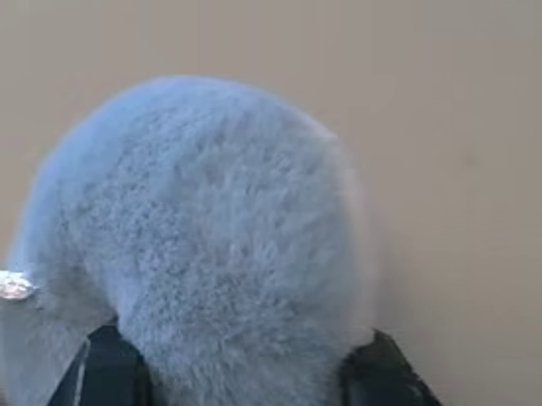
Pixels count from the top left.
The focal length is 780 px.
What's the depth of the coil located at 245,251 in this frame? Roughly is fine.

There isn't a coil in this view.

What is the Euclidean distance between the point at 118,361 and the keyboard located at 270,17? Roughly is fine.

I can't tell, because I don't see any keyboard.

Estimate how far from the lens the point at 71,208 is. Roughly is fine.

Approximately 12 centimeters.

i need the depth for the point at 205,371
Roughly is fine.

Maybe 10 centimeters.

Is a fluffy grey pompom visible? (yes/no)

yes

